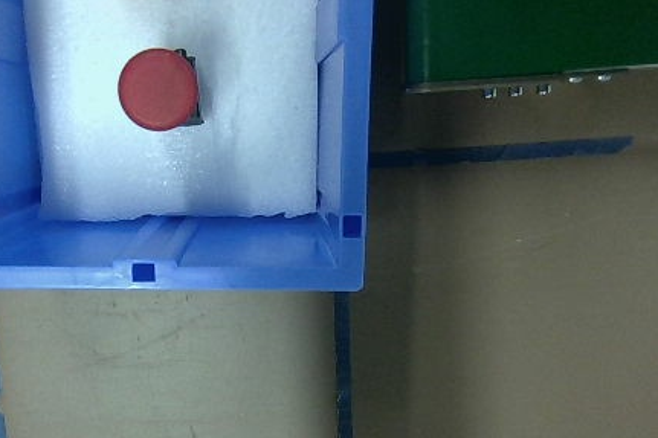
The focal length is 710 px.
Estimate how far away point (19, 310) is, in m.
0.476
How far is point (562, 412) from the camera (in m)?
0.482
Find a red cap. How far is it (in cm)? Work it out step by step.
Pixel: (159, 80)
Edge pixels: (158, 49), (158, 130)
Size in the image = 130 - 49 = 81 px
Real size: about 3.7 cm
Depth = focal length * real size / size in the image = 710 * 3.7 / 81 = 32.4 cm
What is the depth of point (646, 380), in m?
0.476
